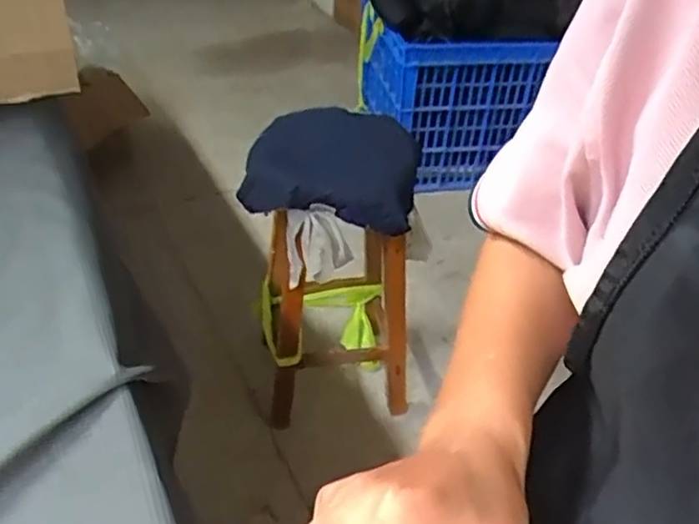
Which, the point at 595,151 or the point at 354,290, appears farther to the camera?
the point at 354,290

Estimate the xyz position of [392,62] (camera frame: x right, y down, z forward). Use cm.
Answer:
(11.7, -54.3, 175.0)

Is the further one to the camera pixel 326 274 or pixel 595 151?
pixel 326 274

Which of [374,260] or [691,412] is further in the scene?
[374,260]

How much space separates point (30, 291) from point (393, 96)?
4.436 ft

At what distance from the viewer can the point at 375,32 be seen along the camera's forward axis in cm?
177.7

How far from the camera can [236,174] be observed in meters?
2.785

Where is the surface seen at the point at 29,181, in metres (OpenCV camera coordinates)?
(-0.352, -0.089, 0.706)

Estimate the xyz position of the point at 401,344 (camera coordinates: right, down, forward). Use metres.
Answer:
(0.101, 0.159, 1.245)

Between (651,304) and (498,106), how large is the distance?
68.16 inches

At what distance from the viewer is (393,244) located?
3.691 feet

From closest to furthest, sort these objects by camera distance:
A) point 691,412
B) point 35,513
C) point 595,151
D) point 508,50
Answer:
point 691,412, point 595,151, point 35,513, point 508,50

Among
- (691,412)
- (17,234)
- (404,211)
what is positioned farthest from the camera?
(404,211)

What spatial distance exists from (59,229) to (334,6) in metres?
2.266

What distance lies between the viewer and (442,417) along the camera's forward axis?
287 mm

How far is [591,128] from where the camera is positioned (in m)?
0.271

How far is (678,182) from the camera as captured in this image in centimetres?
20.5

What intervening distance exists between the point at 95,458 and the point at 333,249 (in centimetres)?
66.8

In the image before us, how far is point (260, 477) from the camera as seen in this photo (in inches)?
52.28

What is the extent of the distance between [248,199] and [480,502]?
2.773 ft

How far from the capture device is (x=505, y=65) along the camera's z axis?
1.752m

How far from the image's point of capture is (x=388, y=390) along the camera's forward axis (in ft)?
4.541

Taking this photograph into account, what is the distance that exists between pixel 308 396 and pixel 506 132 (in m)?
1.046
